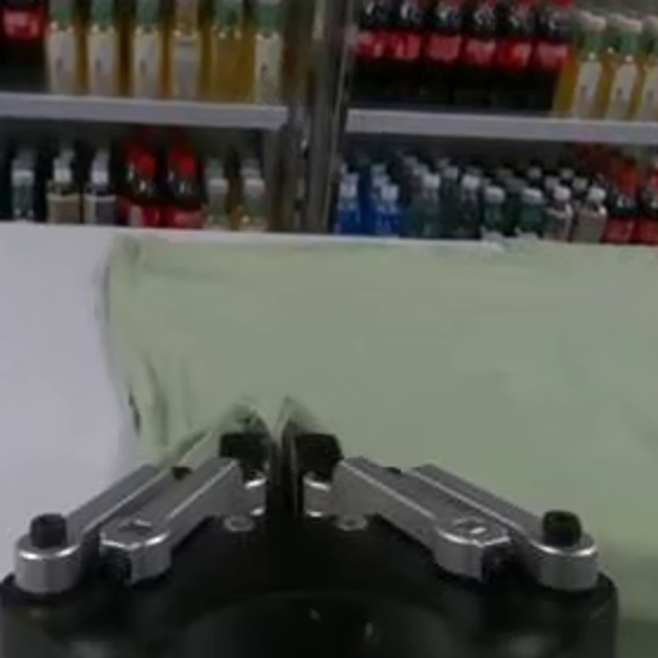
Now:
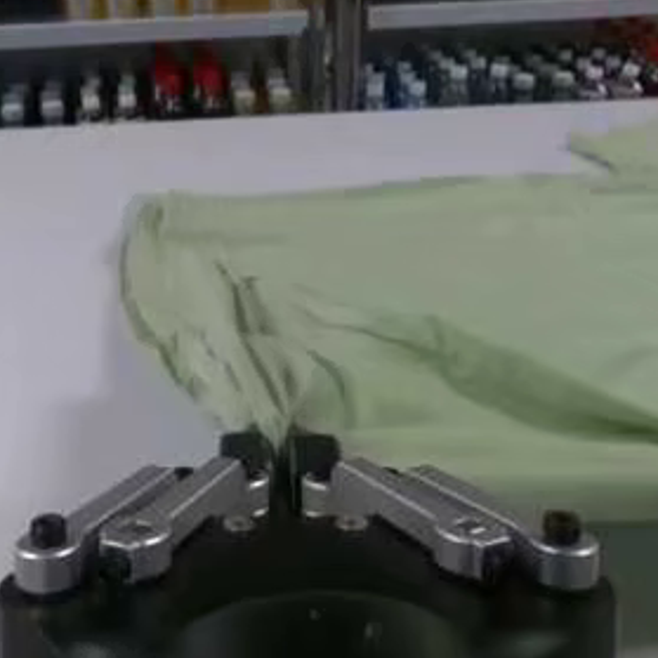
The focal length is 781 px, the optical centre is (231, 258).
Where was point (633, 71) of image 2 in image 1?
[599, 195]
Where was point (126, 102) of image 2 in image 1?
[98, 179]
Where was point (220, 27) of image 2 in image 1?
[199, 114]
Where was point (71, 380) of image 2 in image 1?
[2, 529]
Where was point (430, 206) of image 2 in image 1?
[403, 349]
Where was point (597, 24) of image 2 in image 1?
[566, 147]
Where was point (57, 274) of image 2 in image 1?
[2, 393]
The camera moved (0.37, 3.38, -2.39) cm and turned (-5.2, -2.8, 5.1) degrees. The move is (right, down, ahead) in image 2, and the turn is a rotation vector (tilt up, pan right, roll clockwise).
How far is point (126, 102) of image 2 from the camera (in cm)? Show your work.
Match in image 1: (98, 179)
Lens distortion: small
With the camera's turn undone = (98, 179) rotated by (5.2, 2.8, -5.1) degrees = (126, 118)
Shift in y = 118 - 102 = 16 px
Pixels from centre = 118 - 258 = -140 px
Depth = (focal length * move down - pixels from centre * move ahead) / shift = (781 * 3.38 - (-140) * (-2.39)) / 16 = (2639.78 - 334.6) / 16 = 2305.18 / 16 = 144.1 cm
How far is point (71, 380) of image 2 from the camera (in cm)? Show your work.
Match in image 1: (2, 529)
Lens distortion: small
With the camera's turn undone = (2, 529) rotated by (5.2, 2.8, -5.1) degrees = (69, 466)
Shift in y = 466 - 380 = 86 px
Pixels from centre = 466 - 258 = 208 px
Depth = (focal length * move down - pixels from centre * move ahead) / shift = (781 * 3.38 - 208 * (-2.39)) / 86 = (2639.78 - (-497.12)) / 86 = 3136.9 / 86 = 36.5 cm
